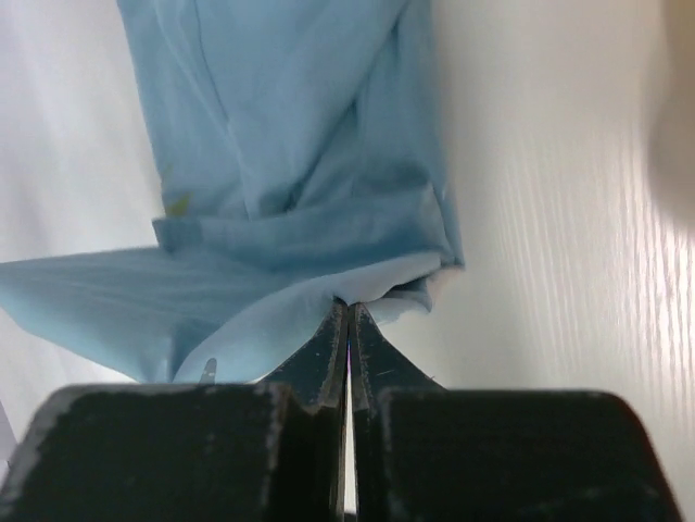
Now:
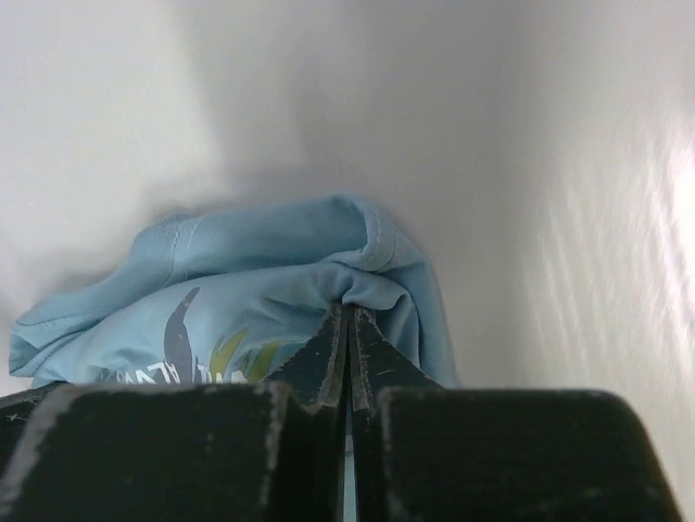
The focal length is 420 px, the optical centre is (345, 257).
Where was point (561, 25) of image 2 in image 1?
out of view
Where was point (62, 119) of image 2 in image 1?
out of view
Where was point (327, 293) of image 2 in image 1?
moved
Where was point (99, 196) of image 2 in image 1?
out of view
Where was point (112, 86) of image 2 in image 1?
out of view
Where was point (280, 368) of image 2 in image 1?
on the gripper
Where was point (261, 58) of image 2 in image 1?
out of view
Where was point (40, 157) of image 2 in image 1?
out of view
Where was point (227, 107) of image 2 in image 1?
out of view
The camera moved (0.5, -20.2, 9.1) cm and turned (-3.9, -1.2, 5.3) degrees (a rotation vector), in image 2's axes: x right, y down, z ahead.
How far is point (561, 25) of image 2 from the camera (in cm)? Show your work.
Same point in image 1: out of view, so can't triangulate
Depth by eye: about 10.3 cm
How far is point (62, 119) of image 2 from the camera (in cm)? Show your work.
Same point in image 1: out of view, so can't triangulate
Depth by eye: about 20.2 cm
